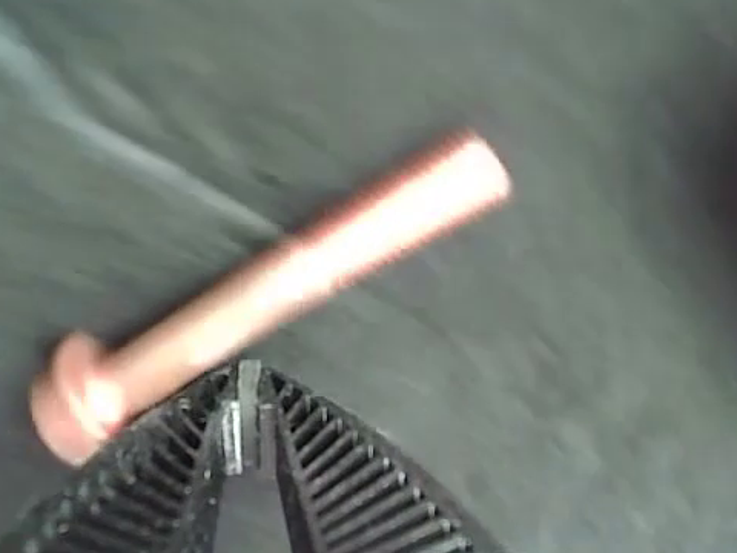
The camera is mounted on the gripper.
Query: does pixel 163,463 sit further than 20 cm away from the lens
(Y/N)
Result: N
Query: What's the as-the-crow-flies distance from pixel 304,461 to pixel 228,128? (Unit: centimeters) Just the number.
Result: 6.0
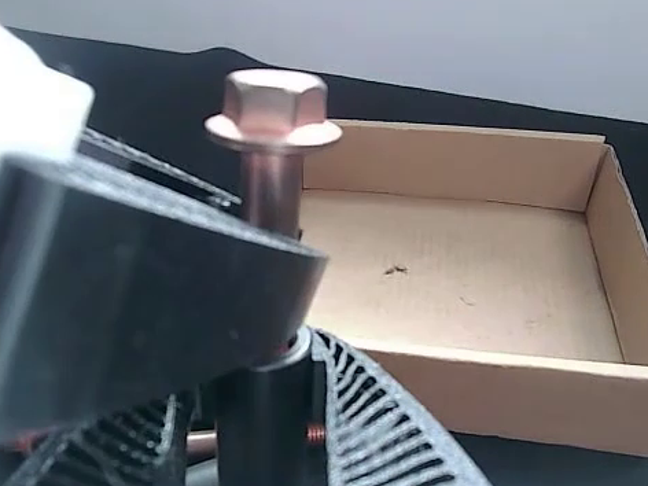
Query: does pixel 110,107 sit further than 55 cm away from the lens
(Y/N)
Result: N
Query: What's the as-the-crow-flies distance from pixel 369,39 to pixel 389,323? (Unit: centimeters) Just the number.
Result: 24.3
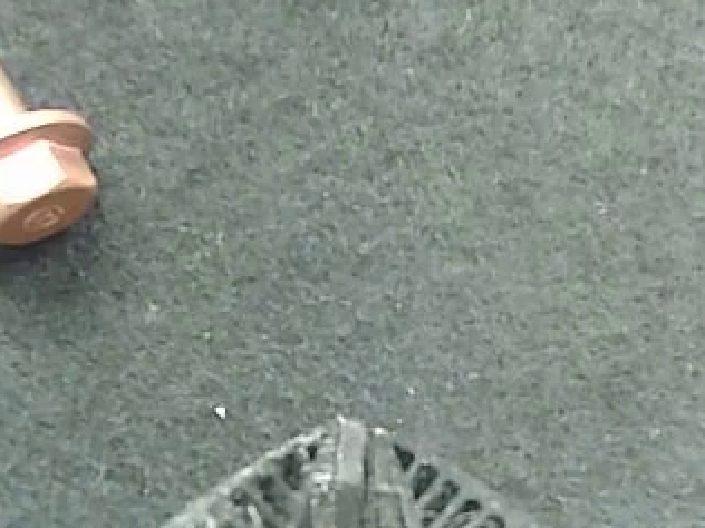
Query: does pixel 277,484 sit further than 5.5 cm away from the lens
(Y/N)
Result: Y
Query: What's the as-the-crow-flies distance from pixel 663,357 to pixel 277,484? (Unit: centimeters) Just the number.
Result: 6.1
